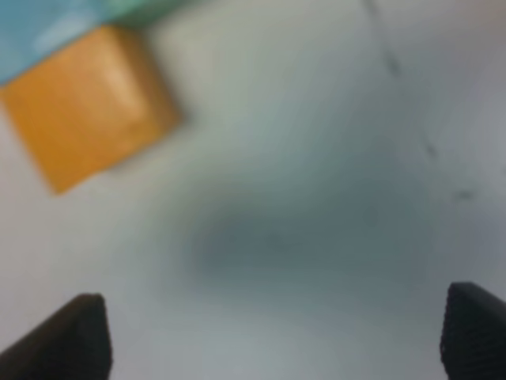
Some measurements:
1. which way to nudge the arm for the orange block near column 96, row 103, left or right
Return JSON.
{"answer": "left"}
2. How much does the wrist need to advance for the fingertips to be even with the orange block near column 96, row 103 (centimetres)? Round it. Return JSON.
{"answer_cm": 7}
